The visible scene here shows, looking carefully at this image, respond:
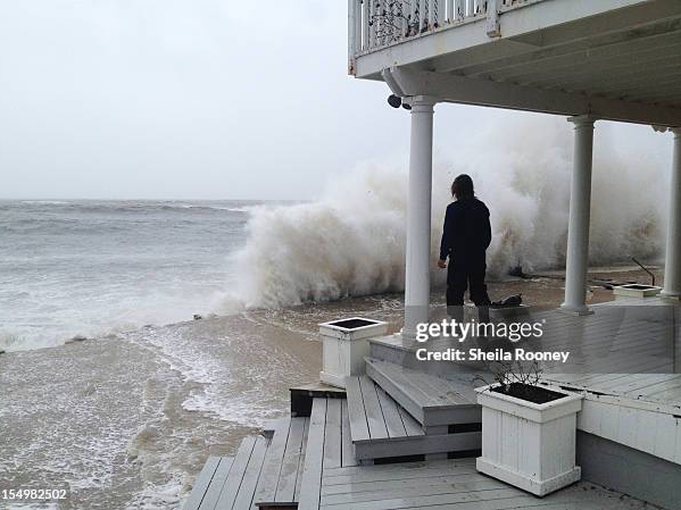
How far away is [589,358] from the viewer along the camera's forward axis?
4689 mm

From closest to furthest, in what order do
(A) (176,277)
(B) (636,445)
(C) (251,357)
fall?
(B) (636,445) < (C) (251,357) < (A) (176,277)

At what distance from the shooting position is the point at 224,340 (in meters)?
11.7

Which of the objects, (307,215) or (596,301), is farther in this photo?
(307,215)

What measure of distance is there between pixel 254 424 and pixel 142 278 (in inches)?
647

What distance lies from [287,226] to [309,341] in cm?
751

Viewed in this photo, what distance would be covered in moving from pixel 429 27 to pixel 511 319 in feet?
8.34

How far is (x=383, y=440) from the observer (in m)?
3.96

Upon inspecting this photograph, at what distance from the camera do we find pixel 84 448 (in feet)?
21.2

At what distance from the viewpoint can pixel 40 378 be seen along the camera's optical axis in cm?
928

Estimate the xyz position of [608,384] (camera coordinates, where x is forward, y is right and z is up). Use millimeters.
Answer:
(3832, 1694, -819)

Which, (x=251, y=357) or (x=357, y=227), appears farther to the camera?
(x=357, y=227)

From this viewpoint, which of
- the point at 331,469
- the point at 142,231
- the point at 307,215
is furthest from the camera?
the point at 142,231

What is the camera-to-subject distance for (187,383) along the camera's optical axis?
8.79 meters

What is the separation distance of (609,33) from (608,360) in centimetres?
236

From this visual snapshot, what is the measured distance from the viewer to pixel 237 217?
5915 centimetres

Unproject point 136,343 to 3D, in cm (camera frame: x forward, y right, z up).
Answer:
(1166, -391, -171)

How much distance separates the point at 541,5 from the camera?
3.93 m

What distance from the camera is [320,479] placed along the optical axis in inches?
149

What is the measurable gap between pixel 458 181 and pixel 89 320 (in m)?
11.6

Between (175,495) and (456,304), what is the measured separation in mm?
2964

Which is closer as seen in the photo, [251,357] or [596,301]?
[251,357]

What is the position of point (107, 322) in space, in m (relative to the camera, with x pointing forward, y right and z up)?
(13.96, -5.37, -1.54)
